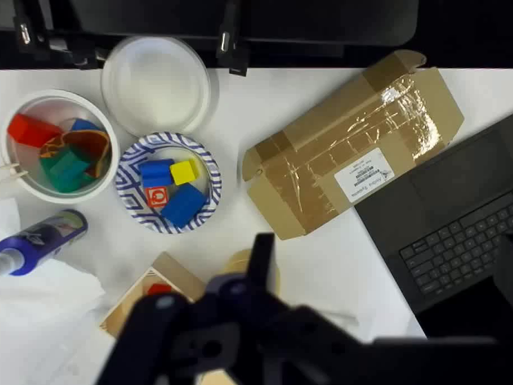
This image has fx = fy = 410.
width of the patterned plate?
That'd be about 14.4 centimetres.
Let's figure out how wide the taped cardboard box is.
Close to 15.0 centimetres.
Along its longest axis, how long is the taped cardboard box?
Looks like 30.8 centimetres.
Measure the straight-line distance from the unfolded laptop at pixel x=464, y=173 to the bowl at pixel x=54, y=99.
The distance is about 59.1 centimetres.
